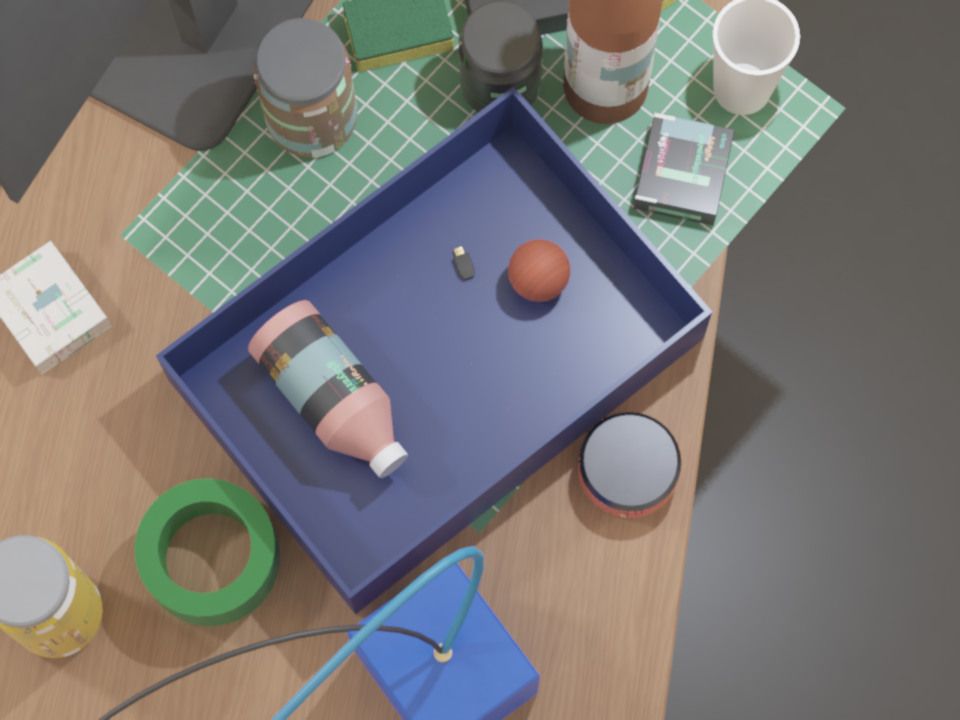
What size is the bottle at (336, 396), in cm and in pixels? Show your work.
Actual size ≈ 16.2 cm
Edges: (272, 318), (395, 468)
Size in the image = √((395 - 272)² + (468 - 318)²) = 194 px
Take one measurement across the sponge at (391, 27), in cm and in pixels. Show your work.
Actual size ≈ 8.9 cm
Edges: (349, 37), (447, 14)
Size in the image = √((447 - 349)² + (37 - 14)²) = 101 px
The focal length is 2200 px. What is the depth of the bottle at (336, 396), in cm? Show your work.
Distance = focal length × actual size / size in the image = 2200 × 16.2 / 194 = 183.7 cm
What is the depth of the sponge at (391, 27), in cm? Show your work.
Distance = focal length × actual size / size in the image = 2200 × 8.9 / 101 = 193.9 cm
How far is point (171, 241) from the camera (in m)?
1.92
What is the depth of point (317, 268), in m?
1.89
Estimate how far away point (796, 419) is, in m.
2.60
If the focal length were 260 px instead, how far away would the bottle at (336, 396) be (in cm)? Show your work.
Distance = focal length × actual size / size in the image = 260 × 16.2 / 194 = 21.7 cm
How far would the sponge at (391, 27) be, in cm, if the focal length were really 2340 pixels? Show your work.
Distance = focal length × actual size / size in the image = 2340 × 8.9 / 101 = 206.2 cm
